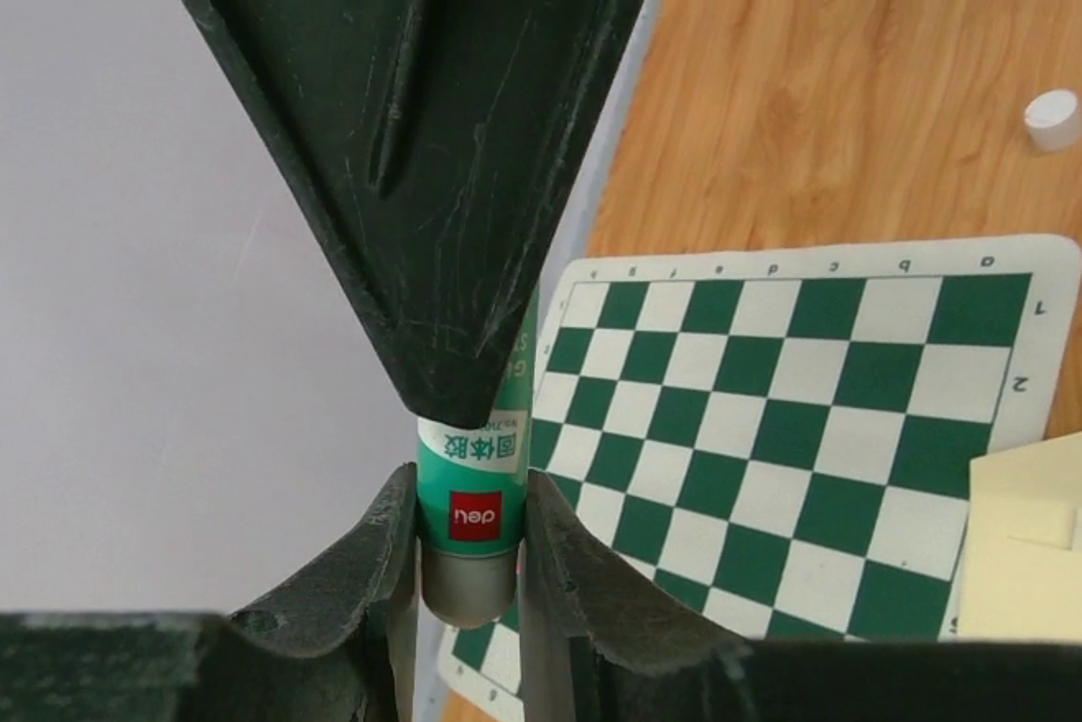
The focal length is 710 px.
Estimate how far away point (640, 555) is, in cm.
43.2
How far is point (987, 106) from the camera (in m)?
0.370
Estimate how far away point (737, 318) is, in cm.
43.7
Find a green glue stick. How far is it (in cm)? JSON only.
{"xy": [471, 461], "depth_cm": 11.7}
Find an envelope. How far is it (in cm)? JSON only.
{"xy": [1066, 525], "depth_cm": 28.3}
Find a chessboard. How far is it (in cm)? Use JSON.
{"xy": [780, 387], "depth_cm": 40.2}
